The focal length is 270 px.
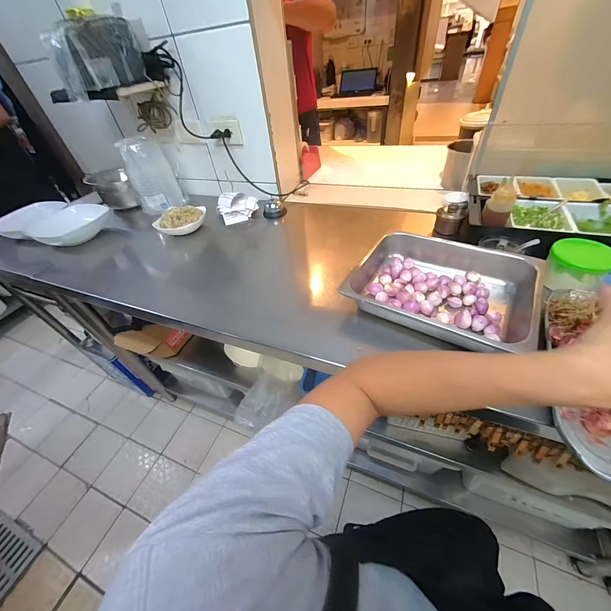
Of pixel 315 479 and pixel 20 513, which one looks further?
pixel 20 513

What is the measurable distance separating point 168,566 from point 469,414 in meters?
0.507

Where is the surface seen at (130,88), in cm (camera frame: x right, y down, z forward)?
(-52.4, -64.9, 79.9)

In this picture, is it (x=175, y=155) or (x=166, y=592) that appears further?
(x=175, y=155)

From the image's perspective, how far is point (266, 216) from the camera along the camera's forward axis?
0.943 meters

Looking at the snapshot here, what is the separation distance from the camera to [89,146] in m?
1.264

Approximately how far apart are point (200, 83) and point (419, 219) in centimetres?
82.0

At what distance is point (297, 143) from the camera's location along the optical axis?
114.6 centimetres

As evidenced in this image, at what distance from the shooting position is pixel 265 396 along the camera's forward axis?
2.684 ft

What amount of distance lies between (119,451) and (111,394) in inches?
15.35

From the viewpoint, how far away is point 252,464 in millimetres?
204

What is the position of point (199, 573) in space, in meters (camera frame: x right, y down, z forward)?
(-0.058, 0.146, 0.146)

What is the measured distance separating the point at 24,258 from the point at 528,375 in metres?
1.575

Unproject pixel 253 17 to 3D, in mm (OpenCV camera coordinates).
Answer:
(-134, -736, 683)

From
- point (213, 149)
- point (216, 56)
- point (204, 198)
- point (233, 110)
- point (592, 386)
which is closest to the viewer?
point (592, 386)

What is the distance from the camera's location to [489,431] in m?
0.488

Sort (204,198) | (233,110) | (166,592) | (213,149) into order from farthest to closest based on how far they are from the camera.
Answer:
1. (204,198)
2. (213,149)
3. (233,110)
4. (166,592)

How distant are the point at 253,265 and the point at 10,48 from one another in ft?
4.069

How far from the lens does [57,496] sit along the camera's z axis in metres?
1.182

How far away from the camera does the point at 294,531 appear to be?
0.592 ft

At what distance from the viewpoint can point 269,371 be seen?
83.5 centimetres

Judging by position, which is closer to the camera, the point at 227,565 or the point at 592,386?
the point at 227,565

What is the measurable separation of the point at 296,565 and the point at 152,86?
118.2 cm
